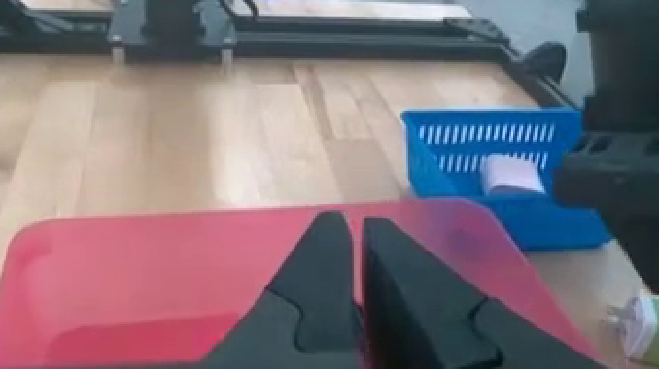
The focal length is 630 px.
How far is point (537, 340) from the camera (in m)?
0.07
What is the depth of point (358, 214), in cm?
35.6
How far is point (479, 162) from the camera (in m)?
0.51
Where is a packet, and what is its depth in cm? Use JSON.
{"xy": [512, 177], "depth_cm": 46.6}
